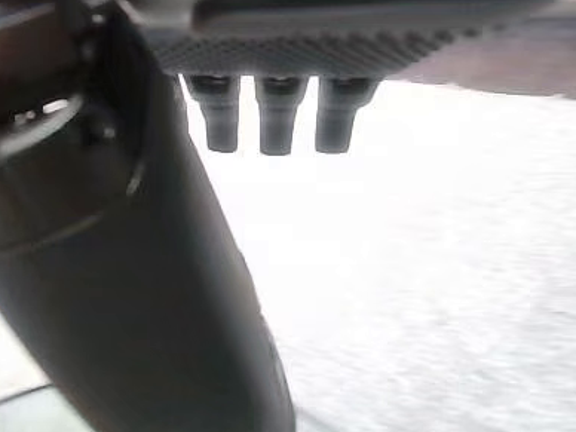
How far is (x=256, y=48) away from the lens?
0.070m

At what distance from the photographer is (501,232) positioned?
0.593m

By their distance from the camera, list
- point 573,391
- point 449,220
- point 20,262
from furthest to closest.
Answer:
point 449,220 > point 573,391 > point 20,262

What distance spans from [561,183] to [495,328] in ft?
0.697

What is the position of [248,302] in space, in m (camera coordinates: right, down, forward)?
(-0.007, 0.015, 0.078)

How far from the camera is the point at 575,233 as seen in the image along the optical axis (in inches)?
21.49

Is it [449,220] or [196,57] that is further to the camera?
[449,220]

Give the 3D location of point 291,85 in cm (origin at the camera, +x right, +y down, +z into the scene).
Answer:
(0.1, -3.9, 13.2)

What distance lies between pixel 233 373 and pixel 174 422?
0.041 ft

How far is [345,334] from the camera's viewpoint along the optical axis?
0.607 metres

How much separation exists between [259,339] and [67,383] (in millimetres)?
32

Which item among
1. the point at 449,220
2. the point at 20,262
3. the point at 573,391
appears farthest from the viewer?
the point at 449,220

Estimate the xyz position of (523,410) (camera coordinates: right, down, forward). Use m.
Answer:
(0.219, 0.181, 0.462)

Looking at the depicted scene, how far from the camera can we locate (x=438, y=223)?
646 millimetres

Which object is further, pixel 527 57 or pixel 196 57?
pixel 527 57

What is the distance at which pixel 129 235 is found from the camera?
5.9cm

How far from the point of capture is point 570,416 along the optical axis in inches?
17.36

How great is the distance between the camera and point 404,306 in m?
0.593

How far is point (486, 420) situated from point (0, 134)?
0.519 m

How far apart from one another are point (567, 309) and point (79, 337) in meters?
0.543

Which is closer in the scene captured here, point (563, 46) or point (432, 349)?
point (432, 349)

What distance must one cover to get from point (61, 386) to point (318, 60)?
0.067 metres

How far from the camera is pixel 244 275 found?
3.08 inches
